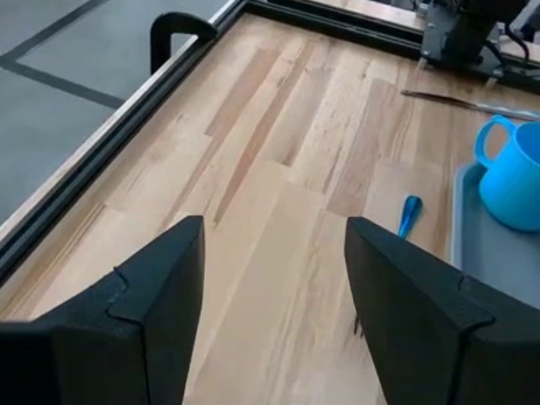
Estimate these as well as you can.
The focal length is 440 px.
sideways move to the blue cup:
Right by 279mm
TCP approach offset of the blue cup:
307mm
